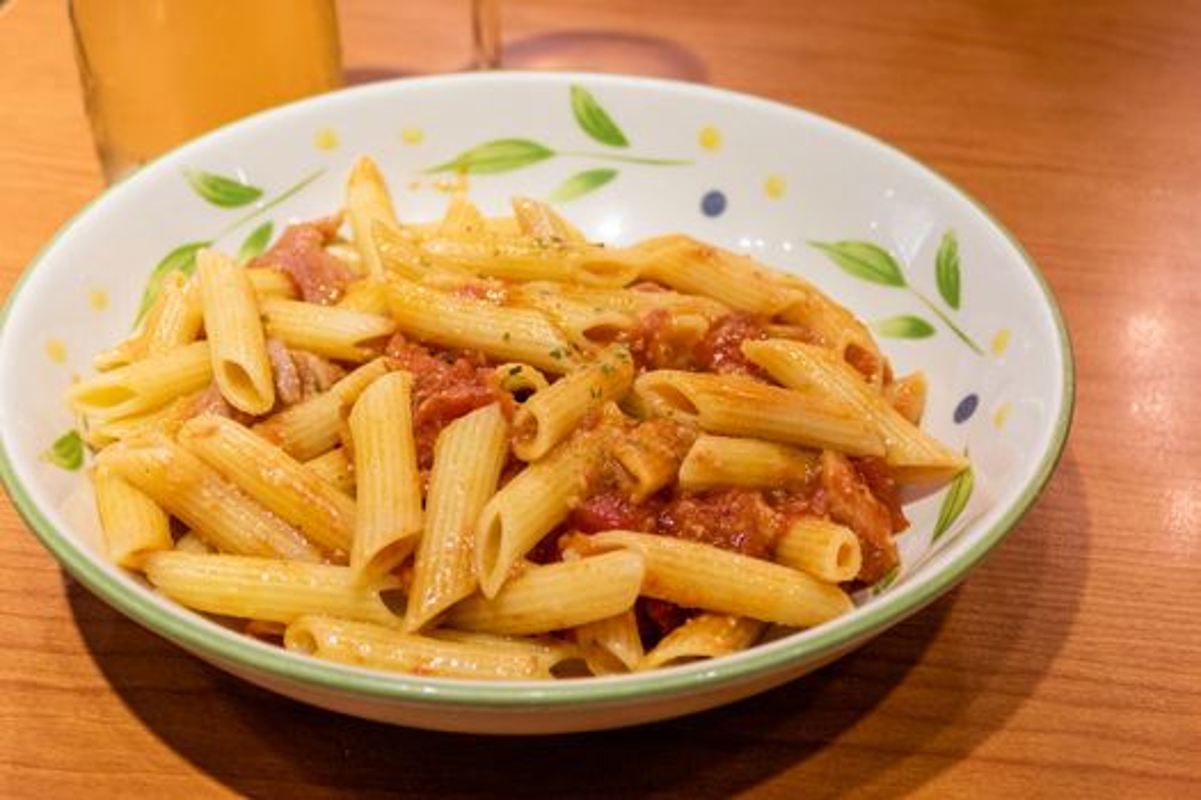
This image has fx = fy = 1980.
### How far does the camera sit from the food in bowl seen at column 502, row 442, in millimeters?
399mm

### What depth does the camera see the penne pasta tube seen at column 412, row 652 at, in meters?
0.368m

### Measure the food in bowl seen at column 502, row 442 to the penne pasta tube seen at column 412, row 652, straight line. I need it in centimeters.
5.1cm

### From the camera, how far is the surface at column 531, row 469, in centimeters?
39.4cm

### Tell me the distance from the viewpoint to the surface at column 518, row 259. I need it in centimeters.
45.1cm

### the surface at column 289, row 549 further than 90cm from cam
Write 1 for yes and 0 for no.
0

